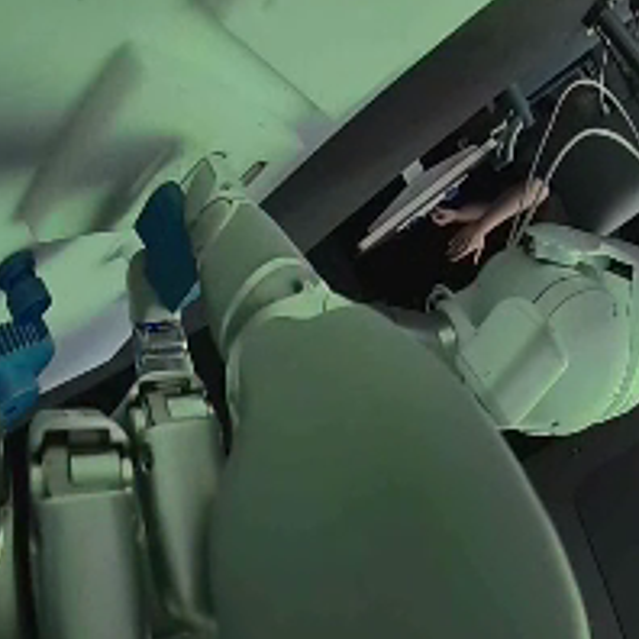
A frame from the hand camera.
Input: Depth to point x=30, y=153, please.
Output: ~0.083 meters
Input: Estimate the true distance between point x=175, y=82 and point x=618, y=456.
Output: ~2.947 meters
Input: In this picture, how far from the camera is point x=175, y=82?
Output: ~0.100 meters
